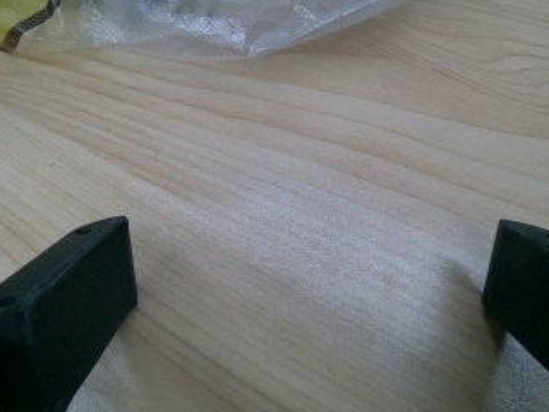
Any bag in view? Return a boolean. True
